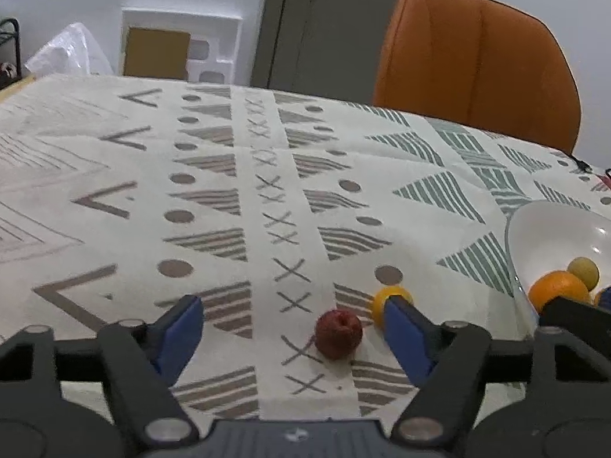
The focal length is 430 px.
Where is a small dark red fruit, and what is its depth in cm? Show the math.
Location: (337, 333)
Edge pixels: (318, 319), (357, 347)
Size in the image = √((357 - 318)² + (347 - 319)²) = 48 px
Physical size ≈ 2.4 cm
Depth = focal length · physical size / size in the image = 430 · 2.4 / 48 = 21.5 cm
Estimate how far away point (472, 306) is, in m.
0.24
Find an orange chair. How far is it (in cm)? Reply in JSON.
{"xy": [479, 69], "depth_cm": 74.2}
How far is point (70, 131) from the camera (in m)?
0.32
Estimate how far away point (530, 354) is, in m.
0.08
